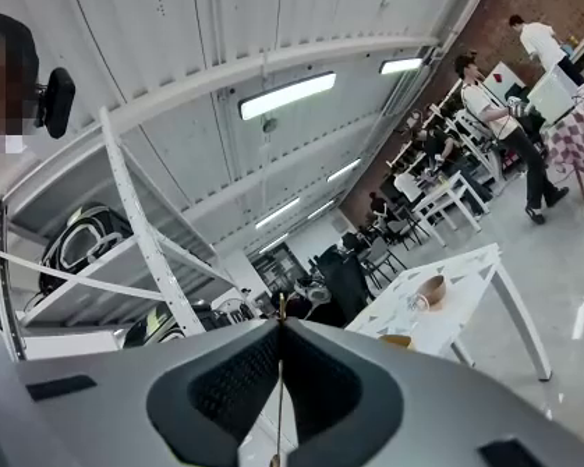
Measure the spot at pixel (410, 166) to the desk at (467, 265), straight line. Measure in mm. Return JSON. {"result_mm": 4752}
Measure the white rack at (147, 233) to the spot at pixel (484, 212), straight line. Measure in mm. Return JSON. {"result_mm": 4086}
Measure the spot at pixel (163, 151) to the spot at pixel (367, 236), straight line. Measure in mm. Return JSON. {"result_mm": 4832}
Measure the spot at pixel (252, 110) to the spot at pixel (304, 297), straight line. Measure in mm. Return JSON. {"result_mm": 1811}
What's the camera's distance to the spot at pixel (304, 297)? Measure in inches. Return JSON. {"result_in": 74.2}
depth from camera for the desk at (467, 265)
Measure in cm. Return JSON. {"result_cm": 65.3}
